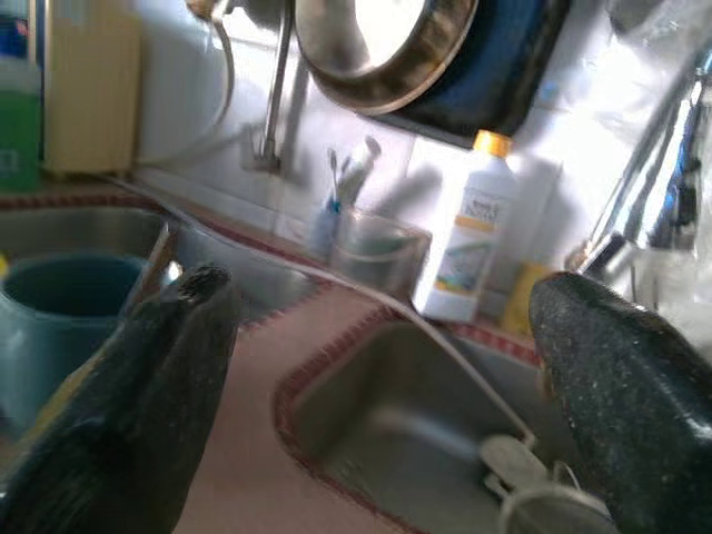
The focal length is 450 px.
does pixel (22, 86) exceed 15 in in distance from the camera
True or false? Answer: True.
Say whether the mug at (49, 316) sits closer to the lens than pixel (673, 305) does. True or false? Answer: True.
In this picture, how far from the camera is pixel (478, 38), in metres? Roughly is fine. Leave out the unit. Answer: 0.51
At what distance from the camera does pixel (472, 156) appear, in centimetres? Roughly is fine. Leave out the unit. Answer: 51
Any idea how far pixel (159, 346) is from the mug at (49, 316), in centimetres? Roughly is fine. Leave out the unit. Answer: 16
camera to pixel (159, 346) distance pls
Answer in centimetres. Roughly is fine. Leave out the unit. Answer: 6
